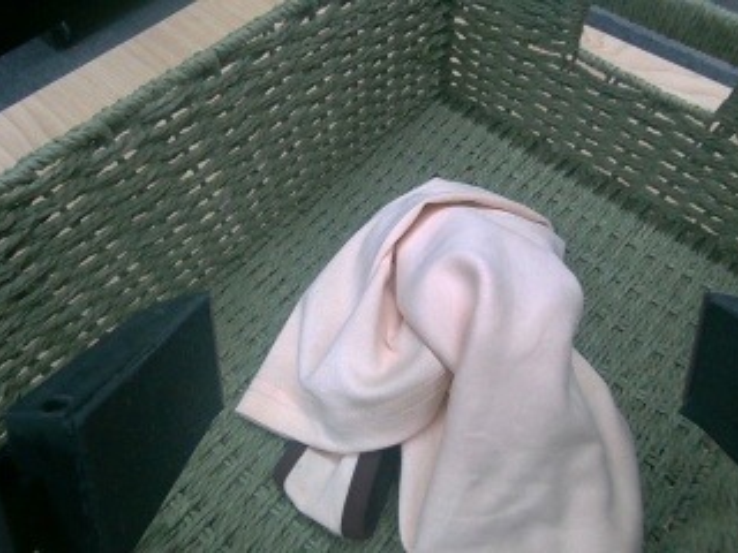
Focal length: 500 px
Input: What's the camera's distance to point (264,44)? Tell me briefly.
Output: Depth: 223mm.
Input: What's the camera's distance to point (496,427)? Tell me briefly.
Output: Depth: 175mm.
Input: What's the camera's distance to point (446,61)? Tell me briefly.
Output: Depth: 329mm.
Input: What's the camera's distance to point (607,79)? Tell me briefly.
Output: Depth: 259mm.
Input: What's the camera's distance to point (450,429)? Tell me briefly.
Output: Depth: 177mm.
Input: What's the camera's distance to point (538,478)? Tell me briefly.
Output: Depth: 179mm.
Input: How much is the distance from point (496,427) to point (446,61)? Tell me briefly.
Output: Around 251mm.
